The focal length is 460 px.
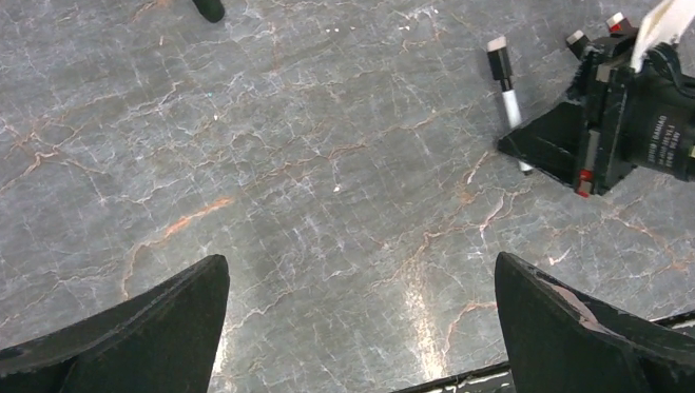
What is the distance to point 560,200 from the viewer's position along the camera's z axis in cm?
38.1

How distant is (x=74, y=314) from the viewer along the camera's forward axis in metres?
0.315

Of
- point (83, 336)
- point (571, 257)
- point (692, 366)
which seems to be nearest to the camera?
point (692, 366)

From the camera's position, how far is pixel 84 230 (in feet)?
1.065

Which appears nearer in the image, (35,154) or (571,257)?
(35,154)

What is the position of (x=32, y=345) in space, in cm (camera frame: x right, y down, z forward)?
(-5.7, 2.7, 8.3)

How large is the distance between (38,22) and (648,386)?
0.417 metres

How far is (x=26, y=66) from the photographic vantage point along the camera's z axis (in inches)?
13.25

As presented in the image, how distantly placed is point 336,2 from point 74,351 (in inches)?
14.02

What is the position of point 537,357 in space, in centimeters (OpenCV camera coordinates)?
(4.7, 4.0, 10.9)

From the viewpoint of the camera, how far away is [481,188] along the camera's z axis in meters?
0.372

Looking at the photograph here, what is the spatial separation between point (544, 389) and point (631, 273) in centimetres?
34.1

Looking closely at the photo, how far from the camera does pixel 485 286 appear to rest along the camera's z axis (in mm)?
360

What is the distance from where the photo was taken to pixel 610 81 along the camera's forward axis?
0.258 meters

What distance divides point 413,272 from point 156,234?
0.631ft

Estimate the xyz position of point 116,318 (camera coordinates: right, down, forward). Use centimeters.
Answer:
(-4.8, 2.5, 9.5)

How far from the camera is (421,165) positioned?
1.206ft

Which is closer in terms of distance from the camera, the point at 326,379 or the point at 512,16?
the point at 326,379

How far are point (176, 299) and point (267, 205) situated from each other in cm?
23.8

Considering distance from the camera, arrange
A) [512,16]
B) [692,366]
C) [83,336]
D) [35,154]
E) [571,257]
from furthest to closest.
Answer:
[512,16] → [571,257] → [35,154] → [83,336] → [692,366]

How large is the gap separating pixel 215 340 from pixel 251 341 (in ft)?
0.669

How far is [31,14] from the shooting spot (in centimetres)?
34.3
